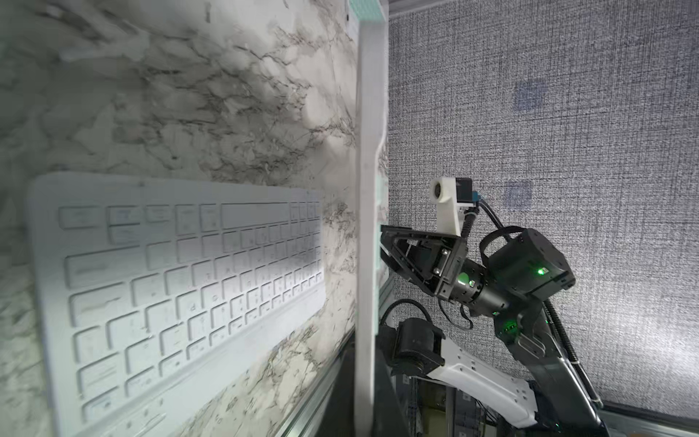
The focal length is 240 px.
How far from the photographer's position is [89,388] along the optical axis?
0.397 feet

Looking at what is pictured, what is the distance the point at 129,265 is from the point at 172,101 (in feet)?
0.316

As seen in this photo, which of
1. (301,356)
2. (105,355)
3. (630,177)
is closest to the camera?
(105,355)

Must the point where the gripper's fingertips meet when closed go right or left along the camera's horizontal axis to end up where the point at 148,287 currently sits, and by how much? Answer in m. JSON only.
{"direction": "left", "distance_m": 0.123}

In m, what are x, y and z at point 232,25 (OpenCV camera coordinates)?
(-0.100, -0.147, 0.194)

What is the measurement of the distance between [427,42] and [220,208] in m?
0.744

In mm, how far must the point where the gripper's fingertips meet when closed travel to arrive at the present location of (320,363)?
294

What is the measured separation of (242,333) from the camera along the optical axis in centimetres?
21.0

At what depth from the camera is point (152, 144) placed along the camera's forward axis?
145mm

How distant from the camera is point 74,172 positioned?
11.4 centimetres

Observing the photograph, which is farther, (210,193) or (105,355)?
(210,193)

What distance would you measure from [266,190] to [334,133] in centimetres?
17.6

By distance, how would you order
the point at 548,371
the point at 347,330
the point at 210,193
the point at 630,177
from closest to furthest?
1. the point at 210,193
2. the point at 548,371
3. the point at 347,330
4. the point at 630,177

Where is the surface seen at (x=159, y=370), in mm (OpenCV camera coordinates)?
(-122, 85, 151)

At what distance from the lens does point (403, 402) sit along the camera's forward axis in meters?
0.901

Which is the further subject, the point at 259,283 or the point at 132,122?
the point at 259,283

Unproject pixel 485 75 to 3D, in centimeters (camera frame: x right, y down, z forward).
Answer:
(33.8, -36.5, 64.7)

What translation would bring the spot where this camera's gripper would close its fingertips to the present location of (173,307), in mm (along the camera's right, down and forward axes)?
(-118, 0, 61)

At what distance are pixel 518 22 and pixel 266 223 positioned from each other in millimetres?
775

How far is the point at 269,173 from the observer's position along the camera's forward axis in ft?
0.785

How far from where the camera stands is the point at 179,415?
0.532ft

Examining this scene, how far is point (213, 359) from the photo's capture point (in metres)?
0.185

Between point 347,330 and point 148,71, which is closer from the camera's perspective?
point 148,71

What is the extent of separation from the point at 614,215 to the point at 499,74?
426 mm

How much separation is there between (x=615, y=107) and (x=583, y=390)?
1.946 feet

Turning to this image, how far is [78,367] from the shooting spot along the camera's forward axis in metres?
0.117

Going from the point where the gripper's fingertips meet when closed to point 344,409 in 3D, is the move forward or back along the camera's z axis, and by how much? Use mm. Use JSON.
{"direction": "back", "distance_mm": 29}
